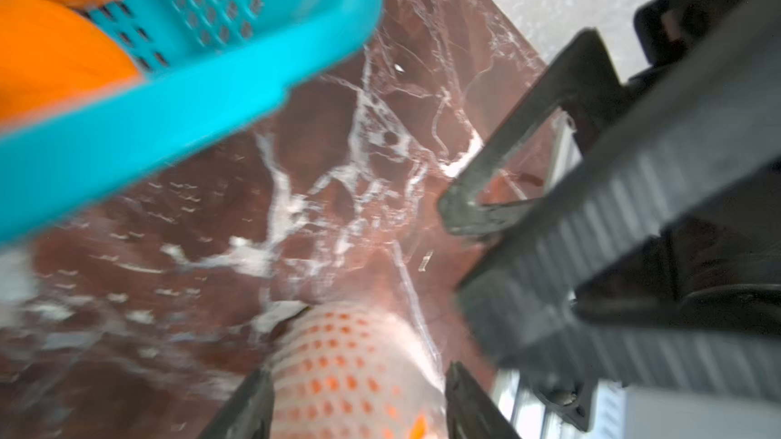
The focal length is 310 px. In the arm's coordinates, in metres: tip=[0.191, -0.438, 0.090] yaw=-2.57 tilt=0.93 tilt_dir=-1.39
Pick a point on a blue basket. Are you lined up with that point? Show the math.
Blue basket: pixel (239, 13)
Where the gripper would land if lowered vertically: (291, 360)
Offset right in the picture ≈ -0.051 m
Offset up in the picture ≈ 0.143 m
Picture right, in the arm's axes = (cos(yaw), sin(yaw)) = (cos(-2.57), sin(-2.57)) = (-0.841, -0.541)
Picture up, in the arm's axes = (-sin(yaw), cos(yaw)) = (0.541, -0.841)
Move = offset right × picture right + offset up × picture up = -0.051 × (-0.841, -0.541) + 0.143 × (0.541, -0.841) = (0.120, -0.093) m
Goal = tip + move = (0.191, -0.438) + (0.120, -0.093) = (0.311, -0.531) m
Distance to move = √(0.120² + (-0.093)²) = 0.152 m
Lined up (within 0.02 m)? 0.152 ≥ 0.02, so no
